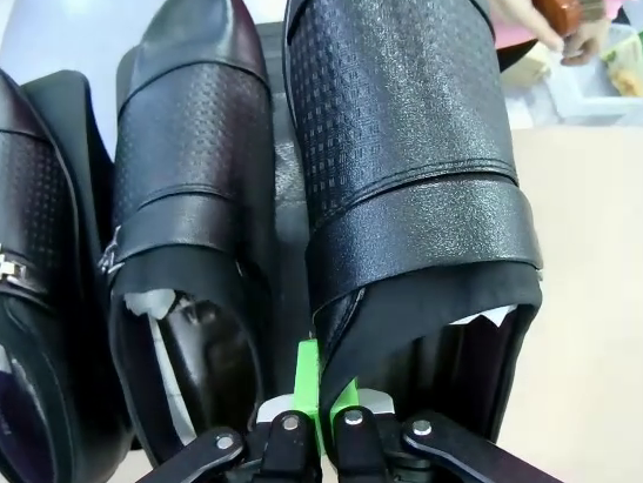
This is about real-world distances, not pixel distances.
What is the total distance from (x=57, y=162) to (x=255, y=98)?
4.92 inches

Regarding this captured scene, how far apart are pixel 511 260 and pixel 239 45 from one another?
174 mm

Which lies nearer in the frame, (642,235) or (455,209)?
(455,209)

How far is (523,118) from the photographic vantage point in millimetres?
1381

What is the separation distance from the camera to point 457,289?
95 mm

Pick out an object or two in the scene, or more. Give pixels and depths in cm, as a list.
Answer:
- buckled shoe (5, 255): 16.3 cm

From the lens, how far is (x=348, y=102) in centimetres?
11.0

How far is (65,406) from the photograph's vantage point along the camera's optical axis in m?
0.17

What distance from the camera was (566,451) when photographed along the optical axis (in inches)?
12.12

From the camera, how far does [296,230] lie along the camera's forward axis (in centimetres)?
24.4

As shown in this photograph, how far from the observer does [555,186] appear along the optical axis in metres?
0.35

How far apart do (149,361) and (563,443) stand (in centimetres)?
34.6

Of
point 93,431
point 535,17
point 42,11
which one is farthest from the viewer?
point 42,11

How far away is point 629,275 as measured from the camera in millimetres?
338

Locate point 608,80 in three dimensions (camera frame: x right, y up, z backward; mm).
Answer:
(1162, 661, -1371)

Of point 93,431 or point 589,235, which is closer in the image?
point 93,431

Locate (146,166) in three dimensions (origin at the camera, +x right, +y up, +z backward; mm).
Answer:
(-77, 33, -174)

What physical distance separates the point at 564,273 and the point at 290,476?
1.107ft
